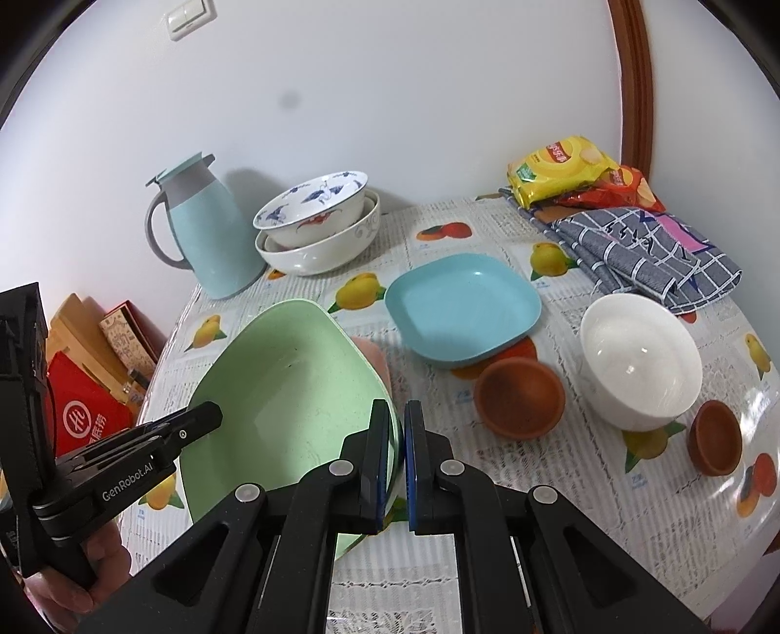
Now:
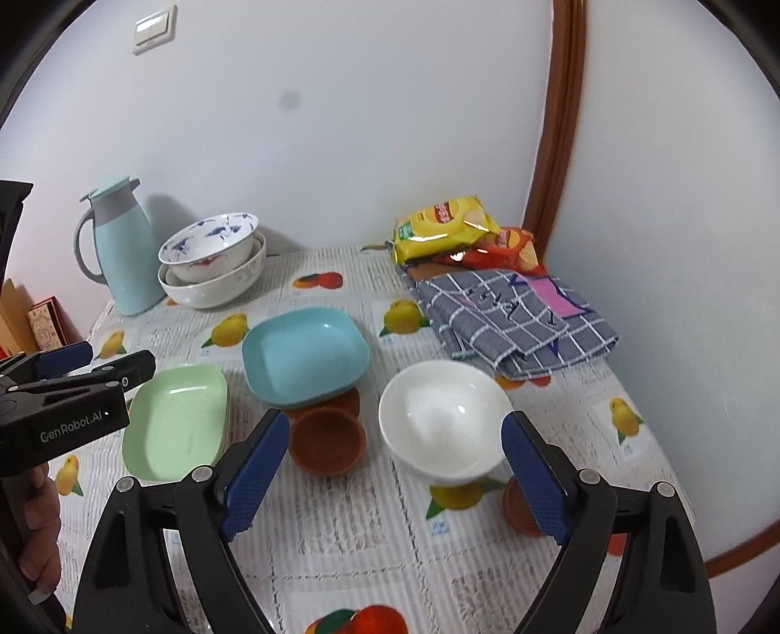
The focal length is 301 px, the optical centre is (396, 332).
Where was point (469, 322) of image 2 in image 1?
[625, 256]
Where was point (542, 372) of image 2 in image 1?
[691, 308]
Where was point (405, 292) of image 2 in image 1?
[539, 236]
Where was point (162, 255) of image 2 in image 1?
[258, 224]
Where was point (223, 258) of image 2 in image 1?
[337, 213]
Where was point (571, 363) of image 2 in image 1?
[709, 299]
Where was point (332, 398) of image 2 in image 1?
[505, 349]
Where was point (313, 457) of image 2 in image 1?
[503, 420]
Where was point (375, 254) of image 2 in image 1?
[493, 202]
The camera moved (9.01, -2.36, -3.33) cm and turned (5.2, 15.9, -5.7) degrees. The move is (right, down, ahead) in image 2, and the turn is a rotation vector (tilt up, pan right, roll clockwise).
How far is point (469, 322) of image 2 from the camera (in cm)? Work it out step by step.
Same point in image 1: (625, 256)
Lens distortion: too large to triangulate
Depth by eye ~ 34.2 cm
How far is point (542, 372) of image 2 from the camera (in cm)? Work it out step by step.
Same point in image 1: (691, 308)
Lens distortion: too large to triangulate
Depth by eye ~ 34.6 cm
